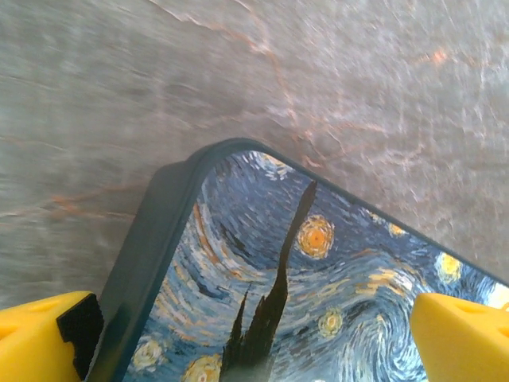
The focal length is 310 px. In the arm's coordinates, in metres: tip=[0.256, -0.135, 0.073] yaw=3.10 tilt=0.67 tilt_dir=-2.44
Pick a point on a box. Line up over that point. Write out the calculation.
Box: pixel (317, 263)
Going straight down, the gripper lands at: (254, 307)
Gap right in the picture ≈ 0.014 m
Gap up in the picture ≈ 0.015 m
Picture right, in the arm's axes = (cos(yaw), sin(yaw)) = (cos(3.10), sin(3.10)) = (-0.999, 0.042)
Picture up, in the arm's axes = (-sin(yaw), cos(yaw)) = (-0.042, -0.999)
Move = gap right · picture right + gap up · picture up = 0.014 · (-0.999, 0.042) + 0.015 · (-0.042, -0.999) = (-0.015, -0.014) m
Goal = tip + move = (0.256, -0.135) + (-0.015, -0.014) = (0.241, -0.149) m
Length of the move = √((-0.015)² + (-0.014)²) = 0.021 m
Lined up before moving (within 0.02 m)? 0.021 ≥ 0.02, so no
